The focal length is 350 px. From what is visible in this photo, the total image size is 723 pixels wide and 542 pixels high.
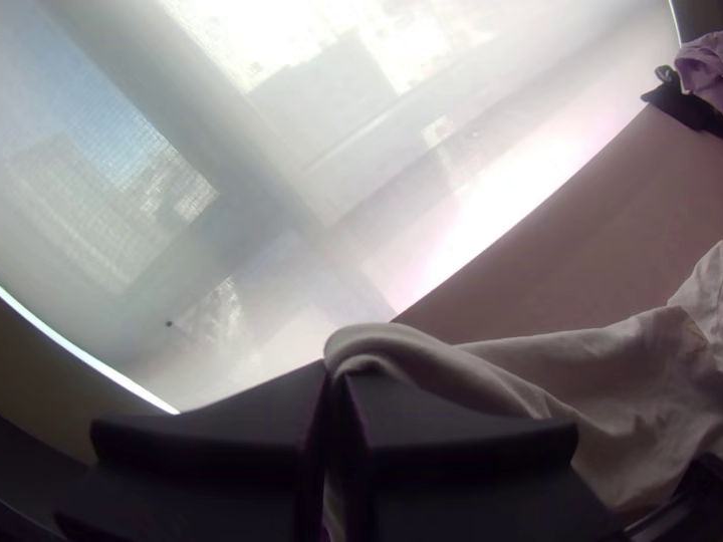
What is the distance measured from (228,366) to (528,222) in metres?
0.63

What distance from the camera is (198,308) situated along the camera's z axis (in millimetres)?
580

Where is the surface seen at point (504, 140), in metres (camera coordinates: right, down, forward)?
(0.272, -0.245, 0.580)

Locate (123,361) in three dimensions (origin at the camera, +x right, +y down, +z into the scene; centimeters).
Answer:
(-50.1, 19.3, 58.9)

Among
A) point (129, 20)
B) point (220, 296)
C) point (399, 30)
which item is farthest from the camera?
point (220, 296)

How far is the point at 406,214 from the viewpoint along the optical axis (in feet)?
1.98

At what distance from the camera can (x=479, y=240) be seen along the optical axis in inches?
26.81

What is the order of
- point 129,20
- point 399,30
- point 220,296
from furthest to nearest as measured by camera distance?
1. point 220,296
2. point 399,30
3. point 129,20

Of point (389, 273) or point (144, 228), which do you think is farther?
point (389, 273)

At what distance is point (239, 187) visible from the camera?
495 millimetres

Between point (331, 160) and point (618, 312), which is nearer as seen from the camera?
point (618, 312)

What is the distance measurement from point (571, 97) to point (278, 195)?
633 millimetres

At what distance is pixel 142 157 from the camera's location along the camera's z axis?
0.42 m

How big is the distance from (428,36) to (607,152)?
0.37 metres

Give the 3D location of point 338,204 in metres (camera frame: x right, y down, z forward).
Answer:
(-0.036, -0.109, 0.559)

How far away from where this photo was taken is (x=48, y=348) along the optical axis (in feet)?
1.69

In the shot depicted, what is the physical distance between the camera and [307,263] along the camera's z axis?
599 millimetres

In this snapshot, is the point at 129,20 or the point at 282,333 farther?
the point at 282,333

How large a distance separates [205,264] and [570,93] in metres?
0.80

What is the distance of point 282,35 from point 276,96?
94 millimetres

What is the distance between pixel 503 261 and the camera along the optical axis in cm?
48.7

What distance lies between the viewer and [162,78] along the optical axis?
37.2 cm

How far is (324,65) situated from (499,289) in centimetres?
40.5
